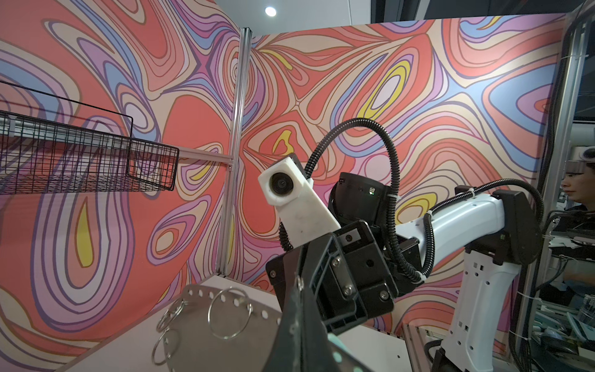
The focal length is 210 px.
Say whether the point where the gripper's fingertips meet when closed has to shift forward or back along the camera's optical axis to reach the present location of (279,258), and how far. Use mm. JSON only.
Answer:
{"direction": "forward", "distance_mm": 93}

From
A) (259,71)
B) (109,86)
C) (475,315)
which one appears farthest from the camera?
(259,71)

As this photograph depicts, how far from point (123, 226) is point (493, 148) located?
3.480ft

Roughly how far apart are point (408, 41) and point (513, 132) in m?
0.406

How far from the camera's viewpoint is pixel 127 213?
1.794 ft

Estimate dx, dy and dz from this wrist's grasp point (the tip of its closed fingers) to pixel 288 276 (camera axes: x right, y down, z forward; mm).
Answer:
(-7, 13, 58)

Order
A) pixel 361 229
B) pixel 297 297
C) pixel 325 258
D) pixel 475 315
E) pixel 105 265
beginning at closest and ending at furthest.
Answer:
pixel 297 297 → pixel 325 258 → pixel 361 229 → pixel 475 315 → pixel 105 265

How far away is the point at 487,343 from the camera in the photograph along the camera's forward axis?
0.358 m

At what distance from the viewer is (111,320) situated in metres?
0.533

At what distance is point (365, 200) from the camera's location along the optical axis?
247mm

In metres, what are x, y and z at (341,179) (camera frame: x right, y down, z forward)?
(0.054, -0.004, 0.264)

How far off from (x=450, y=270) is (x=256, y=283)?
0.711 metres

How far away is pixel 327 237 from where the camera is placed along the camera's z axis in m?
0.170

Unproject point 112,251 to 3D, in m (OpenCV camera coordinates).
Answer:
(-0.470, 0.161, 0.522)

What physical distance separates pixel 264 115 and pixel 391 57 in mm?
495

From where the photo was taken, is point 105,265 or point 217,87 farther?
point 217,87

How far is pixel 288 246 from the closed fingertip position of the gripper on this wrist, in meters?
0.128

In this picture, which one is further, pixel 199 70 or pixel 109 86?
pixel 199 70

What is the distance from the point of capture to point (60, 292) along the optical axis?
43.8 cm

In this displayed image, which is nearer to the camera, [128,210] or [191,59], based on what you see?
[128,210]

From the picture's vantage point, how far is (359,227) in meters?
0.185

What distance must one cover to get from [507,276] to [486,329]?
0.093 meters

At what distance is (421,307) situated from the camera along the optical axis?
0.690 meters

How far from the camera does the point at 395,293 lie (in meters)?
0.172

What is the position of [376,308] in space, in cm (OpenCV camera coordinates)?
(6.1, 9.2, 16.3)

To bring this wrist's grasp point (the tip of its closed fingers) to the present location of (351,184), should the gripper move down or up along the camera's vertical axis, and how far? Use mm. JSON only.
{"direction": "up", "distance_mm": 49}

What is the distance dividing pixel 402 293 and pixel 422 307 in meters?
0.581
